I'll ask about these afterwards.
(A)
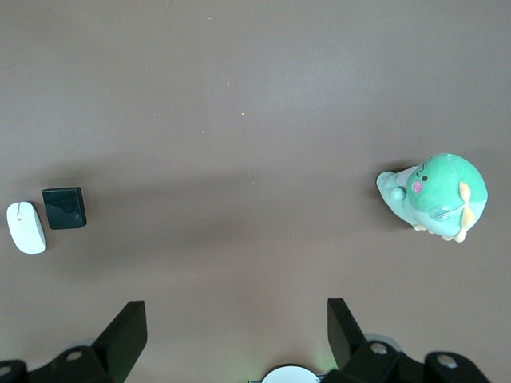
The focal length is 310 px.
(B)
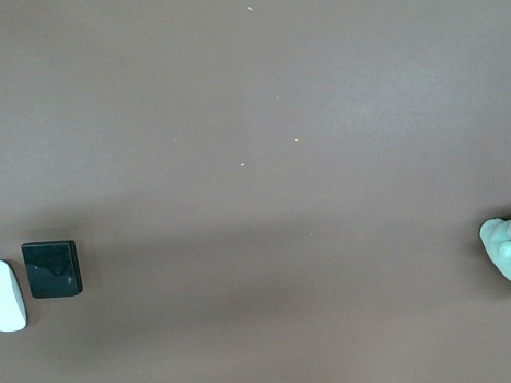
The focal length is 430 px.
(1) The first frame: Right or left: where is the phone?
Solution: left
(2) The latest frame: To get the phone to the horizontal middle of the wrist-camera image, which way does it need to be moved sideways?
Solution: right
